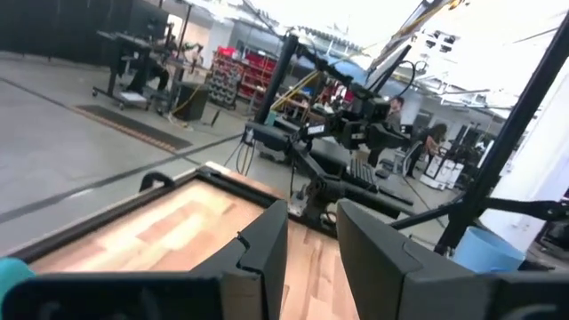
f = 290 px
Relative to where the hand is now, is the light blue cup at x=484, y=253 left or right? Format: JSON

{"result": "right"}

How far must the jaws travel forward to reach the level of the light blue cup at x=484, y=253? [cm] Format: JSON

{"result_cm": 26}

